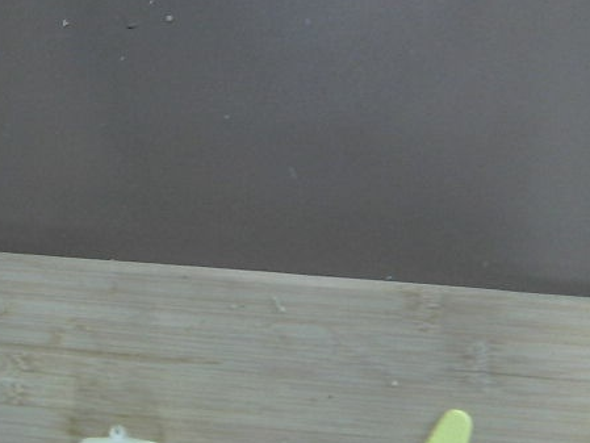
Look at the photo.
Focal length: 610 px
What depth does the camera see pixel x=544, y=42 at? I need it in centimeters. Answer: approx. 29 cm
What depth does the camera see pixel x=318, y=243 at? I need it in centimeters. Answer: approx. 28 cm
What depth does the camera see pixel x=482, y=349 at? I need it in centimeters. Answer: approx. 27 cm
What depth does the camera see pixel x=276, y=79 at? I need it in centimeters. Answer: approx. 28 cm
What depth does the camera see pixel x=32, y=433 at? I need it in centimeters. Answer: approx. 26 cm
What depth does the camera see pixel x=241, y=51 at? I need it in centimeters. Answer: approx. 28 cm
